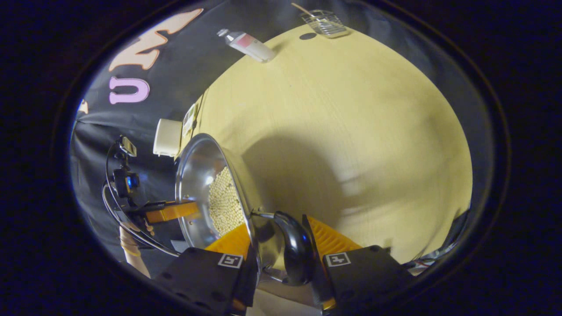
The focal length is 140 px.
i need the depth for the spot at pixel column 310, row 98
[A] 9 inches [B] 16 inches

[A] 9 inches

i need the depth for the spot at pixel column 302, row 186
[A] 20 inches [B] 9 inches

[B] 9 inches

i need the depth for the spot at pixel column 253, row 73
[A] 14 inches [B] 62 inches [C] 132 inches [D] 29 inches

[A] 14 inches

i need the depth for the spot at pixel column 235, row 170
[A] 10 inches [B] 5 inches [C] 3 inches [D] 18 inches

[B] 5 inches

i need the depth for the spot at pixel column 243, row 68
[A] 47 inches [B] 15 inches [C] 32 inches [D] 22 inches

[B] 15 inches

